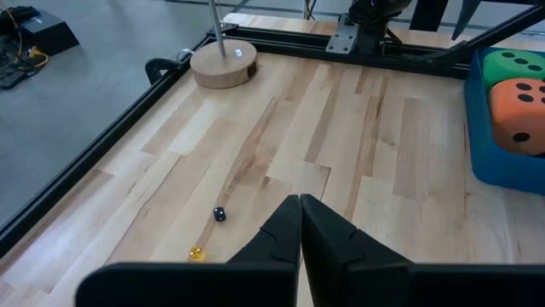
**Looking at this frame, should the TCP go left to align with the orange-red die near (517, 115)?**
no

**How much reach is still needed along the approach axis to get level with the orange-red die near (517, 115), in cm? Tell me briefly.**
25.1 centimeters forward.

